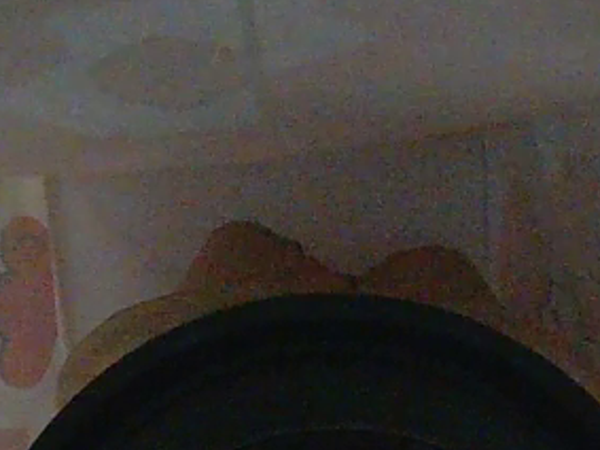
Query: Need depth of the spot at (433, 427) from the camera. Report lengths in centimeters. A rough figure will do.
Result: 8 cm
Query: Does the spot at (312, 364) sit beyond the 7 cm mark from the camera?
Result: Yes
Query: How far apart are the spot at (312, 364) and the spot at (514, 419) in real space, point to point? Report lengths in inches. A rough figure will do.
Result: 1 in
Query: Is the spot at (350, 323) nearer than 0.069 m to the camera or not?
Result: No
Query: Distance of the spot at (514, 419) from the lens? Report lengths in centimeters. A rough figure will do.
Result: 9 cm
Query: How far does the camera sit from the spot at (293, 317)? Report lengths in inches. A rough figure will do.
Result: 4 in
